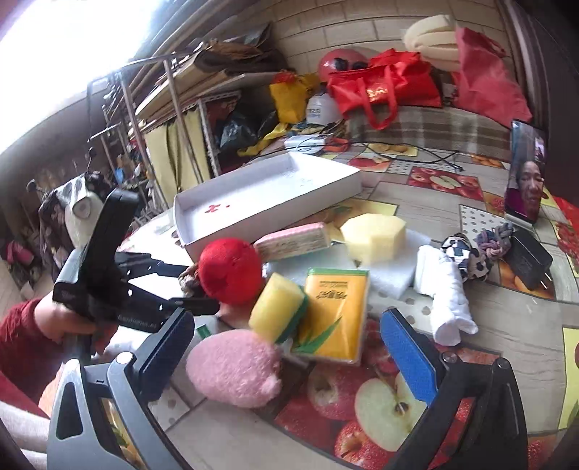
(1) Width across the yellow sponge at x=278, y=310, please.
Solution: Around 3.2 centimeters
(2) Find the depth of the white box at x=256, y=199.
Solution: Around 41.7 centimeters
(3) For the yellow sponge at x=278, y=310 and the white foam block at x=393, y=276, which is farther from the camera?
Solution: The white foam block
